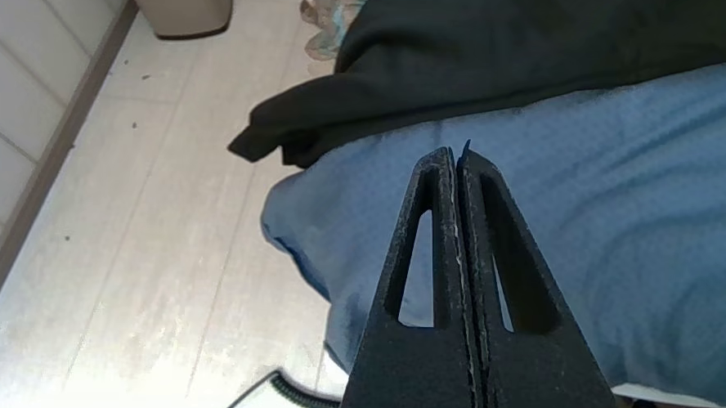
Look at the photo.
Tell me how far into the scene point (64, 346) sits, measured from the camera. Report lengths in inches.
Measured from the camera, point (64, 346) is 40.4 in away.
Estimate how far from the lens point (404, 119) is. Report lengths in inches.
The camera is separated from point (404, 119) by 15.1 in.
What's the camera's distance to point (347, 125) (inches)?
The camera is separated from point (347, 125) by 16.1 in.
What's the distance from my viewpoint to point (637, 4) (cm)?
From the lens, point (637, 4) is about 36.4 cm away.
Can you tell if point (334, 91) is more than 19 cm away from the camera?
Yep
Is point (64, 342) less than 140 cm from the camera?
Yep
